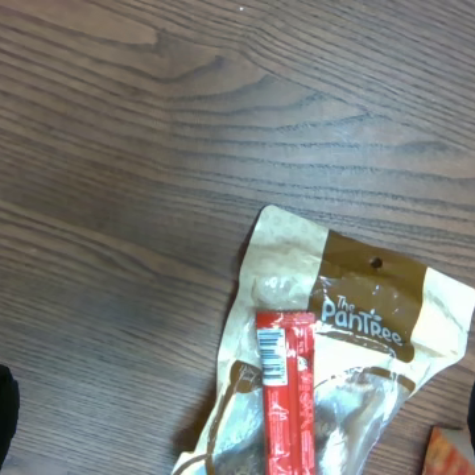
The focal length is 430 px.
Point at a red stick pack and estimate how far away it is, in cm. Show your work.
Location: (284, 327)
Opposite edges: (264, 393), (313, 393)
Apparent size = 313 - 264 = 49 px
Actual size ≈ 2.8 cm
Distance = focal length * actual size / apparent size = 430 * 2.8 / 49 = 24.6 cm
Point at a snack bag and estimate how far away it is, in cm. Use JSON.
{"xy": [389, 308], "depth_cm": 25.7}
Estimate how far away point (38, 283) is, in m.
0.263
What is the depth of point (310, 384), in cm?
24.5
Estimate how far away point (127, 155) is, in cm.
25.3
